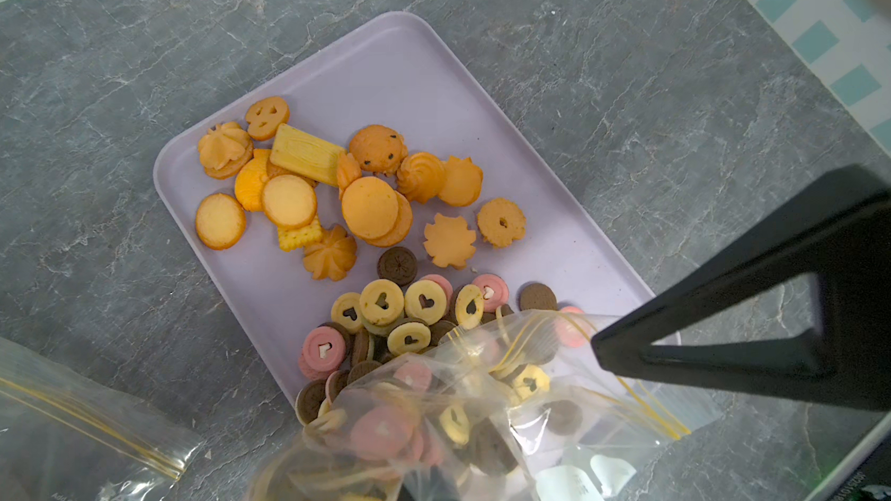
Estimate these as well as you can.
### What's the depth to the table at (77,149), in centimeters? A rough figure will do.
Approximately 29 centimeters.

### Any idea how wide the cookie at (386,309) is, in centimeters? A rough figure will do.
Approximately 3 centimeters.

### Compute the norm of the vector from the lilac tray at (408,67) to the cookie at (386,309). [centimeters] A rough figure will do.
Approximately 22 centimeters.

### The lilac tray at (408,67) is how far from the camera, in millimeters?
Approximately 328 millimeters.

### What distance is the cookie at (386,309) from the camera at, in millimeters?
Approximately 254 millimeters.

